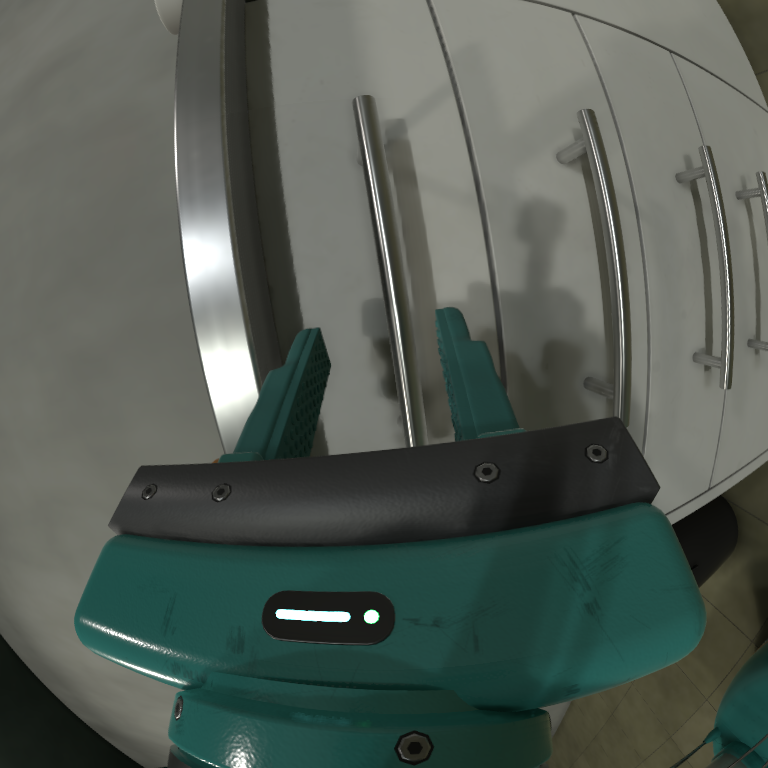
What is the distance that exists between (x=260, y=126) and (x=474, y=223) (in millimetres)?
145

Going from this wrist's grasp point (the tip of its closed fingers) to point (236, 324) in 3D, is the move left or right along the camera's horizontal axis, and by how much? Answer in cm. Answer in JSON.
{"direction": "left", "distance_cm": 6.8}

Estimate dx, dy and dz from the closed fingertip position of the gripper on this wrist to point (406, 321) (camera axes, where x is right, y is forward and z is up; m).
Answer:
(0.012, 0.014, 0.010)

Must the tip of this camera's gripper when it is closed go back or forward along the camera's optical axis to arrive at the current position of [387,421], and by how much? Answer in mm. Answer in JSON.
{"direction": "forward", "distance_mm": 69}

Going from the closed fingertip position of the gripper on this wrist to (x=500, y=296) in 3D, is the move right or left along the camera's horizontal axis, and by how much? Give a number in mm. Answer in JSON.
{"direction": "right", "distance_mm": 73}

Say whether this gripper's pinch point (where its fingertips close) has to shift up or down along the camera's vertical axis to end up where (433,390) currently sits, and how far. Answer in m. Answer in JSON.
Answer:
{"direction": "down", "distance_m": 0.023}

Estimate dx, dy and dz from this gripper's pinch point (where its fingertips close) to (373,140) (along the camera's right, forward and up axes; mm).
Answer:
(-4, -7, 95)

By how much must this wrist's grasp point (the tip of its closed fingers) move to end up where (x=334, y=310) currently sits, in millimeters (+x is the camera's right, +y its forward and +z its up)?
(-27, 52, 23)

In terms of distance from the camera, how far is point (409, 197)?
19.3 centimetres

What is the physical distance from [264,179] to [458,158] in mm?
117

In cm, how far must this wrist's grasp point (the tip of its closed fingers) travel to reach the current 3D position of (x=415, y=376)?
3.1

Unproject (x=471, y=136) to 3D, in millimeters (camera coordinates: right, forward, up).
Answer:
(55, 188, 156)

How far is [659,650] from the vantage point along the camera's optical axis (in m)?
0.028

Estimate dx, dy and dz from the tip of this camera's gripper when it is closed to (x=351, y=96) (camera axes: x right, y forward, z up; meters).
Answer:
(-0.019, 0.023, 0.158)

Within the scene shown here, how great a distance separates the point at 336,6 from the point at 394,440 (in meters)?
0.309

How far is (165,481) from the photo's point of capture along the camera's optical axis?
6.9cm

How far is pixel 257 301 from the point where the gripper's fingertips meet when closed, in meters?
0.077

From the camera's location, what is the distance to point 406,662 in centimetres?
3.6

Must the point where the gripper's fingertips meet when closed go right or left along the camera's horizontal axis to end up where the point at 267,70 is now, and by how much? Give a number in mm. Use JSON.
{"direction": "left", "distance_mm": 73}

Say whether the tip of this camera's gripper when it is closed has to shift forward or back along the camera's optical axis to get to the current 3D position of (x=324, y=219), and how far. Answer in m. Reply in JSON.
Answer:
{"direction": "forward", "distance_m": 0.040}
